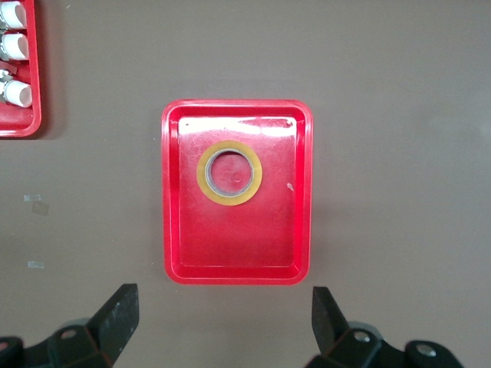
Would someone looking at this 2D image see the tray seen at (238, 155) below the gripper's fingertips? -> no
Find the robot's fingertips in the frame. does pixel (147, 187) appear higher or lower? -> higher
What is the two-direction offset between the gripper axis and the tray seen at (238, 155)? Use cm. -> left by 0.3 centimeters, then up by 7.0 centimeters
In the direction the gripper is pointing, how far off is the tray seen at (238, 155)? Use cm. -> approx. 39.8 centimeters
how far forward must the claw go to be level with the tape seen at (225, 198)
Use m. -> approx. 0.349 meters
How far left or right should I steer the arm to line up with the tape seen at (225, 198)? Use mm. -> left by 23 millimeters
